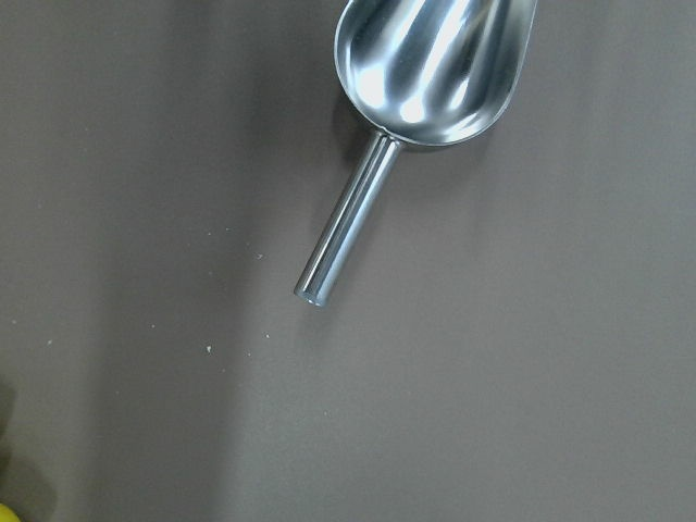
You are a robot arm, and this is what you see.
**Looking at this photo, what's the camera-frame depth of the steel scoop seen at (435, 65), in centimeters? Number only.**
27.5

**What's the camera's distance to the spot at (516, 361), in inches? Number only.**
12.5

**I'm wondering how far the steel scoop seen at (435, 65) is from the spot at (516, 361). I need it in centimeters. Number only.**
18.5

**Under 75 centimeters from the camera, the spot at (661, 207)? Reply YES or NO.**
YES

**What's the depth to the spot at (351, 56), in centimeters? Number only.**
26.4

